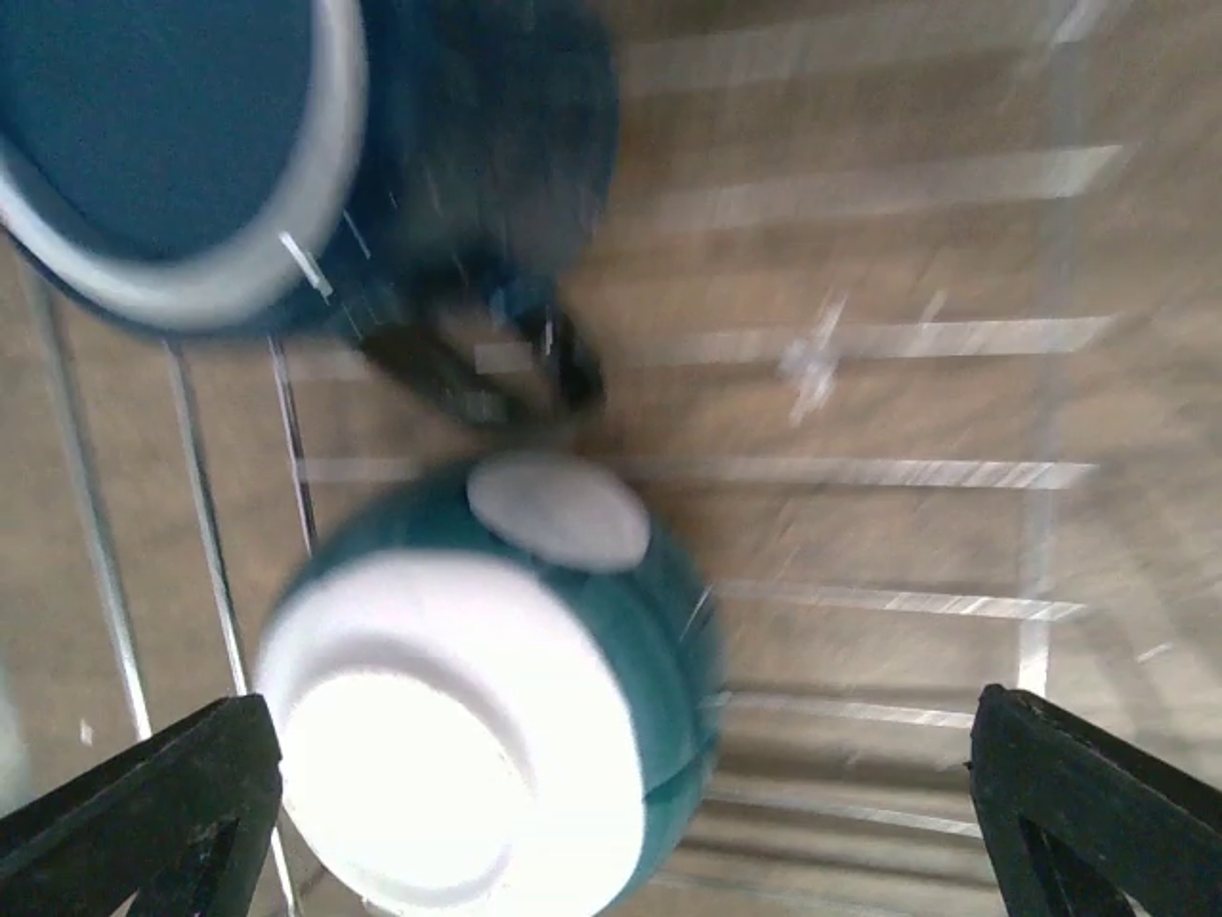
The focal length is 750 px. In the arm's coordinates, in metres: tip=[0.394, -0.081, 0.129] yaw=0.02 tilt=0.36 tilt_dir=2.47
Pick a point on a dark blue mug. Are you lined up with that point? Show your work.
Dark blue mug: pixel (172, 134)
Where the gripper would land: (745, 500)
Error right in the image ≈ -0.065 m
Error up in the image ≈ 0.077 m
Image right, in the arm's axes = (cos(yaw), sin(yaw)) = (cos(0.02), sin(0.02)) = (1.000, 0.020)
Image up, in the arm's axes = (-sin(yaw), cos(yaw)) = (-0.020, 1.000)
Move = error right * image right + error up * image up = -0.065 * (1.000, 0.020) + 0.077 * (-0.020, 1.000) = (-0.067, 0.076) m
New position = tip + move = (0.394, -0.081) + (-0.067, 0.076) = (0.327, -0.005) m
Length of the move = sqrt((-0.067)^2 + 0.076^2) = 0.101 m
Lined up (within 0.02 m)? 0.101 >= 0.02, so no
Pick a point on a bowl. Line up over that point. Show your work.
Bowl: pixel (478, 726)
Where the gripper would land: (745, 500)
Error right in the image ≈ -0.037 m
Error up in the image ≈ -0.023 m
Image right, in the arm's axes = (cos(yaw), sin(yaw)) = (cos(0.02), sin(0.02)) = (1.000, 0.020)
Image up, in the arm's axes = (-sin(yaw), cos(yaw)) = (-0.020, 1.000)
Move = error right * image right + error up * image up = -0.037 * (1.000, 0.020) + (-0.023) * (-0.020, 1.000) = (-0.037, -0.024) m
New position = tip + move = (0.394, -0.081) + (-0.037, -0.024) = (0.357, -0.105) m
Length of the move = sqrt((-0.037)^2 + (-0.024)^2) = 0.044 m
Lined up already (within 0.02 m)? 0.044 >= 0.02, so no
